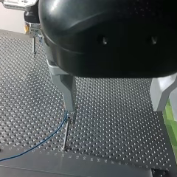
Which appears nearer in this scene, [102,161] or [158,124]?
[102,161]

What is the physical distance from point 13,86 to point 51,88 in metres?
0.13

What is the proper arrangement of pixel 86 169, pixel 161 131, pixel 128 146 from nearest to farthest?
pixel 86 169
pixel 128 146
pixel 161 131

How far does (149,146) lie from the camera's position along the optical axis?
2.248 feet

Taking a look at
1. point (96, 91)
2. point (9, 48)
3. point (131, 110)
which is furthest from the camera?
point (9, 48)

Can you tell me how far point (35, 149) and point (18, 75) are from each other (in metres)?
0.34

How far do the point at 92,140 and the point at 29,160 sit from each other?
188 millimetres

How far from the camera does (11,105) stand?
0.73 metres

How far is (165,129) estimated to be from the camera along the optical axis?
0.76 m

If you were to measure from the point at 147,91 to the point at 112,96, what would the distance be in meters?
0.17

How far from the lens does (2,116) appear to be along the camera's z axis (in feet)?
2.26

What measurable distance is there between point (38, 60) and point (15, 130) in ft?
1.28

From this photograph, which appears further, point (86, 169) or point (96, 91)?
point (96, 91)

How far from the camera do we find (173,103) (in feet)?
2.88

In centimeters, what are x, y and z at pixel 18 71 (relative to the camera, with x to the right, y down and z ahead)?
(-26.6, -6.3, 87.2)

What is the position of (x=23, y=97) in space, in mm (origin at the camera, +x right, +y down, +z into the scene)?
(-220, 29, 768)

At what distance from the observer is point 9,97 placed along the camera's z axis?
2.485 feet

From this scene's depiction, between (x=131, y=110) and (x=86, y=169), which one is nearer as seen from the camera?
(x=86, y=169)

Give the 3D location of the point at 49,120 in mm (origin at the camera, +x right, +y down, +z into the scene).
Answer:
(-121, 100, 703)

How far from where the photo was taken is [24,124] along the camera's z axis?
0.68 metres

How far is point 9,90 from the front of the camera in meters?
0.78

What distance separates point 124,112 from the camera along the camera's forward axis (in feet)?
2.58

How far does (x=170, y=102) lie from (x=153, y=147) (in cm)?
26.8
